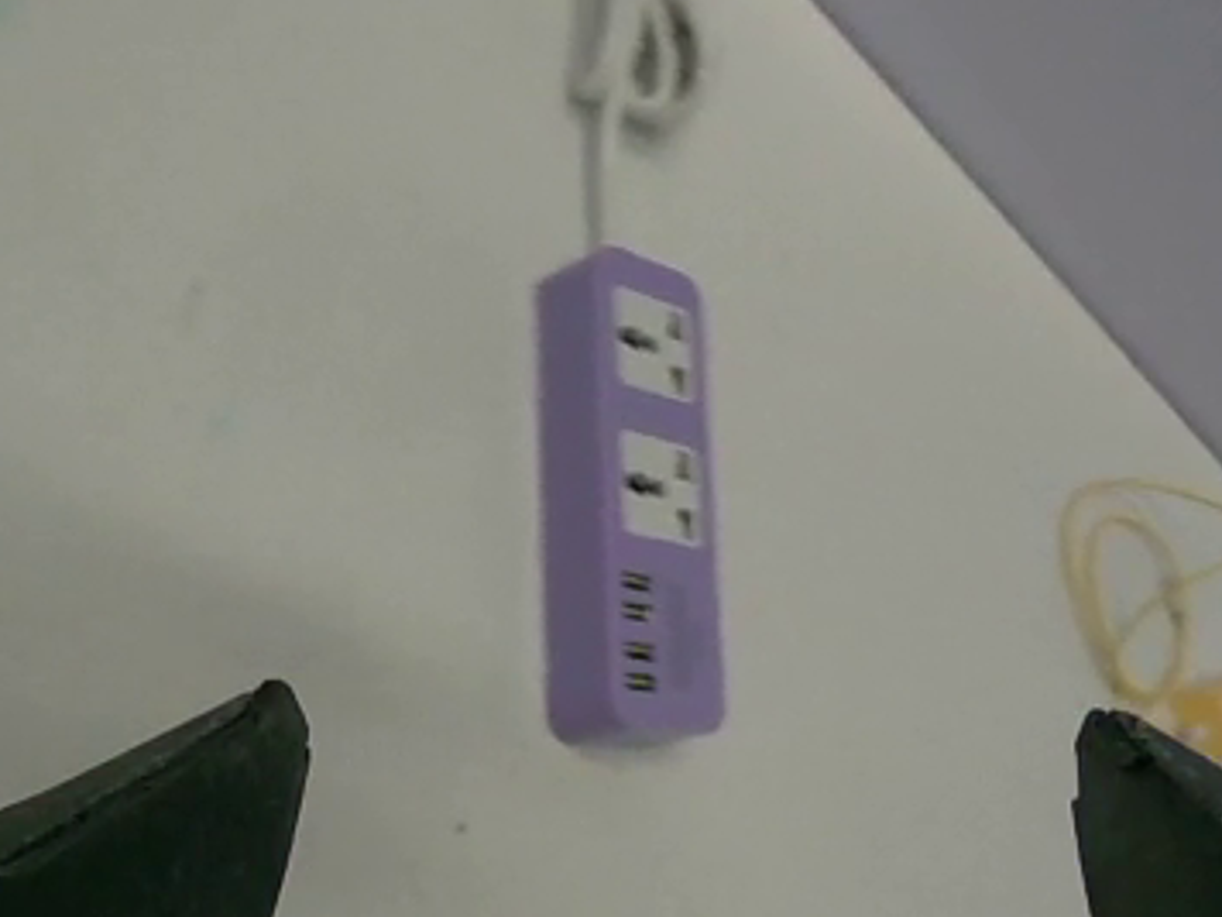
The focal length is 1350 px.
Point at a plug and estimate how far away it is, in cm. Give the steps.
Pixel: (626, 479)
Edges: (622, 251), (636, 742)
Apparent span = √((636 − 622)² + (742 − 251)²) = 491 px
Physical span ≈ 15.9 cm
Distance = focal length × physical span ÷ apparent span = 1350 × 15.9 ÷ 491 = 43.7 cm
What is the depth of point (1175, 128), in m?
0.644
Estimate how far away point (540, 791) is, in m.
0.409
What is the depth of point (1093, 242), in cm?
71.9
